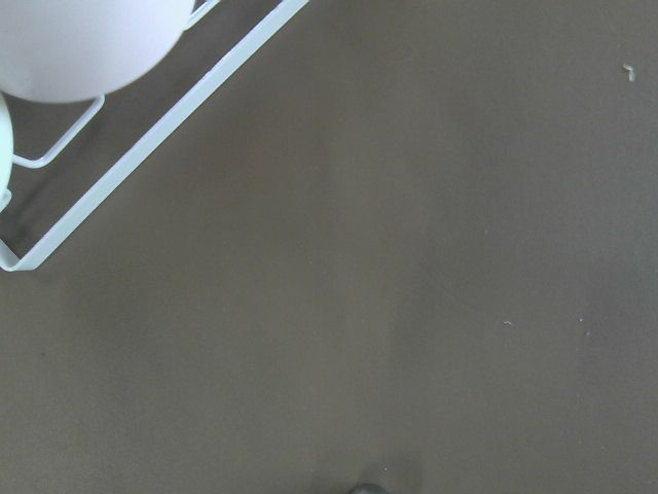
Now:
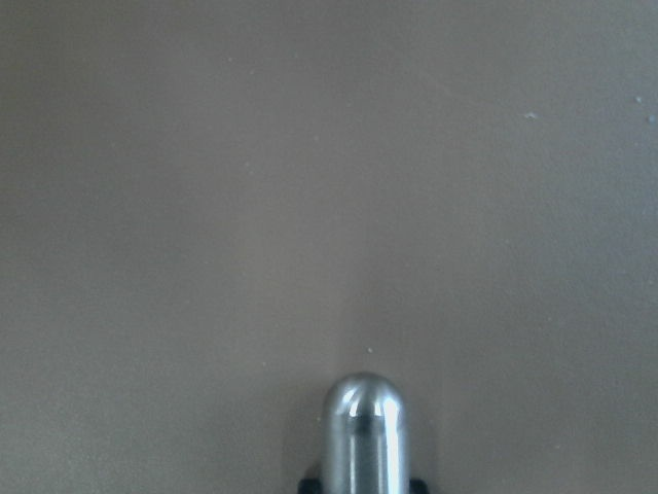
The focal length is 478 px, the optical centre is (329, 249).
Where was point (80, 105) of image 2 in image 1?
[207, 279]
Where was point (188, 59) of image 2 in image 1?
[284, 257]
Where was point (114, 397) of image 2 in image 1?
[205, 480]
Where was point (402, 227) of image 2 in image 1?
[415, 387]
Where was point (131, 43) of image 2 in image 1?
[246, 242]
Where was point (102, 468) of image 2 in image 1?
out of view
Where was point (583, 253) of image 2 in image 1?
[535, 418]
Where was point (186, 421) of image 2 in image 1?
out of view
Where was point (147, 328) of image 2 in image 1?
[234, 435]
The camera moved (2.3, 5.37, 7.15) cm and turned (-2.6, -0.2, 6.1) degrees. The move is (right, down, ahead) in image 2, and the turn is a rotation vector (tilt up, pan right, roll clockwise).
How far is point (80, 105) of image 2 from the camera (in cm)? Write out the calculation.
Same point in image 1: (207, 279)
Lens distortion: small
Without the rotation = (207, 279) rotated by (2.6, 0.2, -6.1) degrees = (212, 270)
Shift in y = 270 - 105 = 165 px
Pixels from centre = 270 - 249 = 21 px
Depth = (focal length · move down - pixels from centre · move ahead) / shift = (478 · 5.37 - 21 · 7.15) / 165 = (2566.86 - 150.15) / 165 = 2416.71 / 165 = 14.6 cm
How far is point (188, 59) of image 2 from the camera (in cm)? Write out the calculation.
Same point in image 1: (284, 257)
Lens distortion: small
Without the rotation = (284, 257) rotated by (2.6, 0.2, -6.1) degrees = (286, 240)
Shift in y = 240 - 59 = 181 px
Pixels from centre = 240 - 249 = -9 px
Depth = (focal length · move down - pixels from centre · move ahead) / shift = (478 · 5.37 - (-9) · 7.15) / 181 = (2566.86 - (-64.35)) / 181 = 2631.21 / 181 = 14.5 cm
